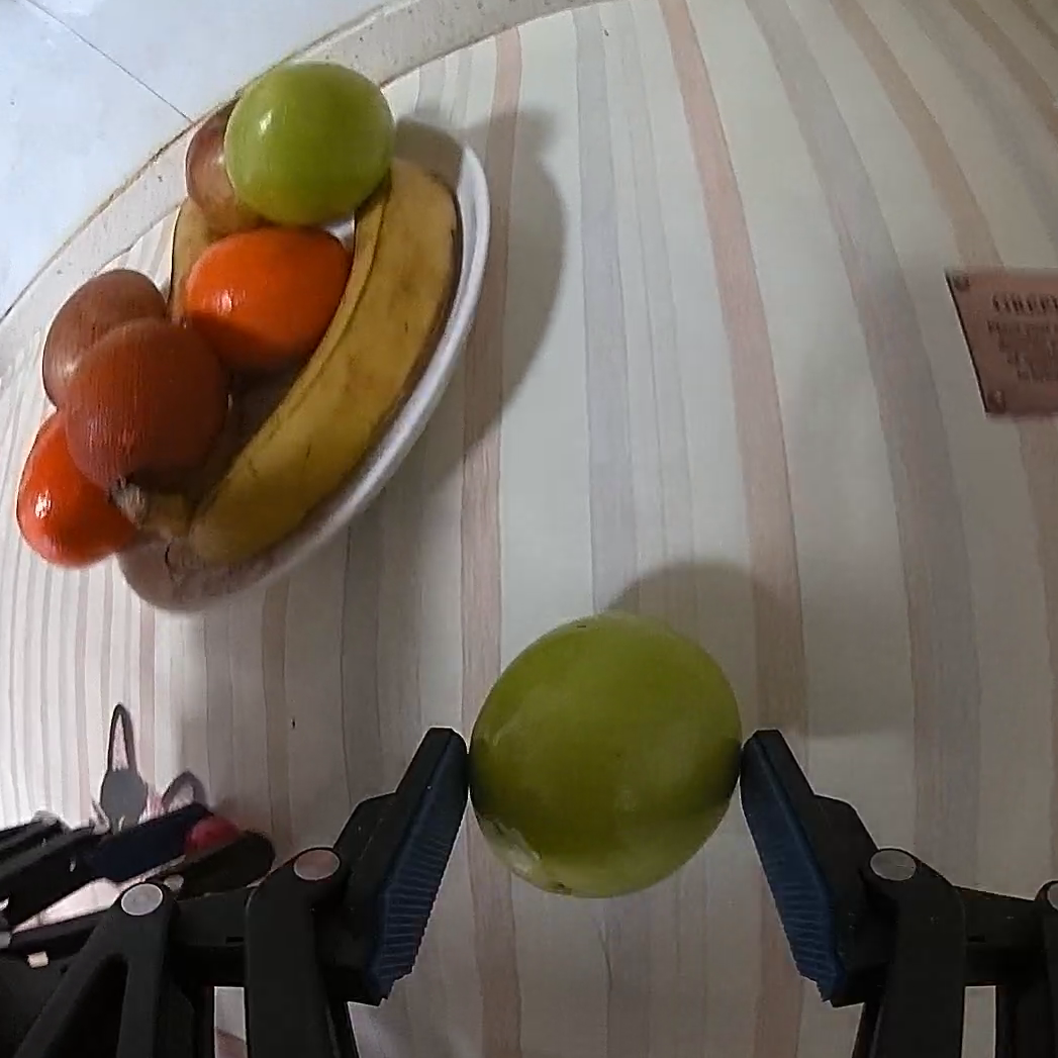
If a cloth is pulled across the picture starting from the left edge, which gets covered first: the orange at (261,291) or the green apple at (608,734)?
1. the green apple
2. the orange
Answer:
2
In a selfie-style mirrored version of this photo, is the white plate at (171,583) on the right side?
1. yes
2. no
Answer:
1
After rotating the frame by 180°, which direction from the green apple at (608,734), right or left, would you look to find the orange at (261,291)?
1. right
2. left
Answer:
1
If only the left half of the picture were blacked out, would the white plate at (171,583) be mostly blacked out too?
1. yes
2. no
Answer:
1
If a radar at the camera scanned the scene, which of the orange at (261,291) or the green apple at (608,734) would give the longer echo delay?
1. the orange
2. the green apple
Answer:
1
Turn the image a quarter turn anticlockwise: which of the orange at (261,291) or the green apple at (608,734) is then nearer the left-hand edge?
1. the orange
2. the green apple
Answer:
1
